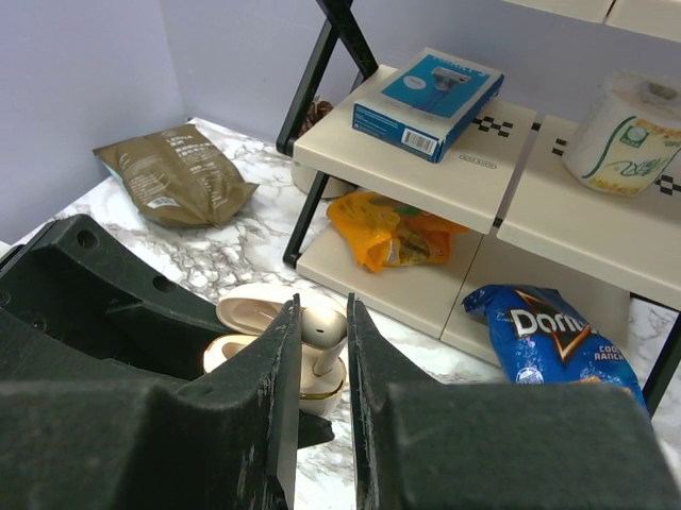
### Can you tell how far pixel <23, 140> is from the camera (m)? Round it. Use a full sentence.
The distance from the camera to pixel <23, 140> is 0.63 meters.

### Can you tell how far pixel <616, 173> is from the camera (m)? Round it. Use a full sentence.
The distance from the camera to pixel <616, 173> is 0.43 meters.

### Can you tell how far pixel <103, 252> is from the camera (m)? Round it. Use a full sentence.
The distance from the camera to pixel <103, 252> is 0.16 meters.

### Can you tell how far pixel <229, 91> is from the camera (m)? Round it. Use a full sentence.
The distance from the camera to pixel <229, 91> is 0.82 meters.

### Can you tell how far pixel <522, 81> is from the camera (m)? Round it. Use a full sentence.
The distance from the camera to pixel <522, 81> is 0.58 meters.

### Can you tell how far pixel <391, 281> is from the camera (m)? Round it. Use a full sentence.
The distance from the camera to pixel <391, 281> is 0.60 meters.

